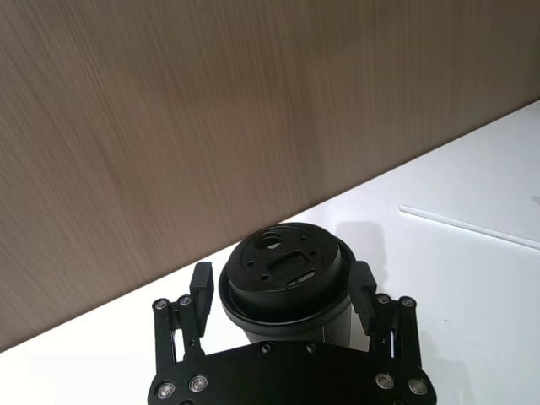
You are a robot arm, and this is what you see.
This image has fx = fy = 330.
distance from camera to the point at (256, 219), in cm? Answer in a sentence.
It's about 42.8 cm away.
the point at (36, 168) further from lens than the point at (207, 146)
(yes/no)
no
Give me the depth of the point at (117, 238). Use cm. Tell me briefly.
Approximately 35.5 cm.
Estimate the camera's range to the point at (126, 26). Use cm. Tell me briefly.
Somewhere near 28.8 cm.
